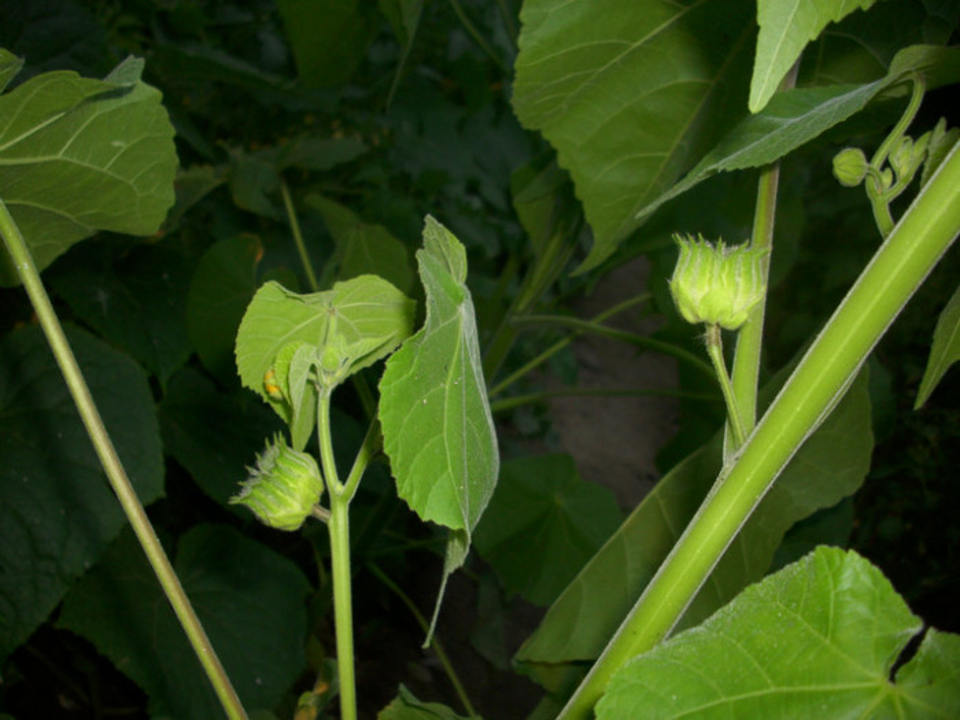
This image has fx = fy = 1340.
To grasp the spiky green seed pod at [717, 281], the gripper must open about 2.0 centimetres.
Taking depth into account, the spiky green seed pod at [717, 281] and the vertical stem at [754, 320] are 1.9 centimetres apart.
